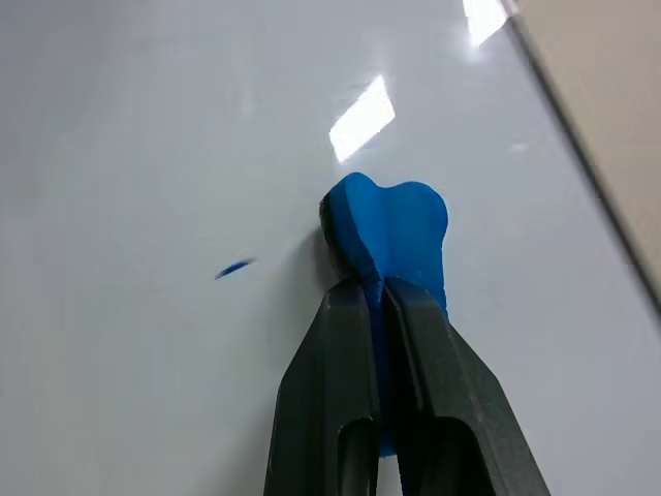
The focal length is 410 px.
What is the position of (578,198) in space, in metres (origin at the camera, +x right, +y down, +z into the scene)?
(0.085, -0.016, 0.135)

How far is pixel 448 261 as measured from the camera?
0.123m

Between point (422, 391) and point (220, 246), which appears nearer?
point (422, 391)

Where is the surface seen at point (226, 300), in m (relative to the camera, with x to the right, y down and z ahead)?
(-0.025, 0.013, 0.104)

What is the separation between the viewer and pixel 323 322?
2.88 inches

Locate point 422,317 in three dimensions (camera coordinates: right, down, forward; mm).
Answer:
(18, 13, 74)

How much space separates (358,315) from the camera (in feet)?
0.243

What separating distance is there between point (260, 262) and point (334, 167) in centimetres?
3.7

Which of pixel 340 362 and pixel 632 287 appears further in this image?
pixel 632 287

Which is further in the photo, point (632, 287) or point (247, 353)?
point (632, 287)

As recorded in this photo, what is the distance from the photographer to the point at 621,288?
12.9 cm

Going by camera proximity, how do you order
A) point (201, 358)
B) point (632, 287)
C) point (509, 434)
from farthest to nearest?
1. point (632, 287)
2. point (201, 358)
3. point (509, 434)

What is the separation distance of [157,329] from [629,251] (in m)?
0.146

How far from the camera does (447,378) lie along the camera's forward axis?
6.4 centimetres

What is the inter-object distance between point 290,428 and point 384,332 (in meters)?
0.029

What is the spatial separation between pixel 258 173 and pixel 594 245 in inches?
4.31

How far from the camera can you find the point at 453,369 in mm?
65

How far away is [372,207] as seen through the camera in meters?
0.106

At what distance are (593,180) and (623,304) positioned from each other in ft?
0.139

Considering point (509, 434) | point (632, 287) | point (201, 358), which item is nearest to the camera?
point (509, 434)

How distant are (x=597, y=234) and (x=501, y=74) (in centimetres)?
6.5

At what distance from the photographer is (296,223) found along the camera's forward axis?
114 mm

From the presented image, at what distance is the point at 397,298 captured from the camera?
80 mm
